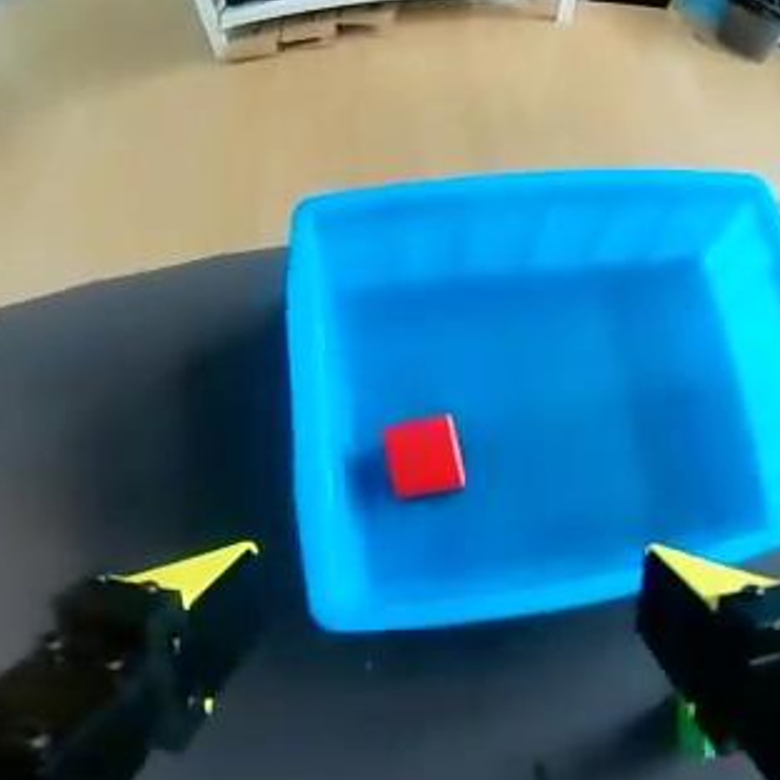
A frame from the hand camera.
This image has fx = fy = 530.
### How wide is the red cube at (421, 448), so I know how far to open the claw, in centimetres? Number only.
3.0

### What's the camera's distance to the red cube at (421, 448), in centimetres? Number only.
21.0

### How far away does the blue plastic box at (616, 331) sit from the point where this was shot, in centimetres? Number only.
26.4

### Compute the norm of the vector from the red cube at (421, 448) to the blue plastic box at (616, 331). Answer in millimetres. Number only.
123

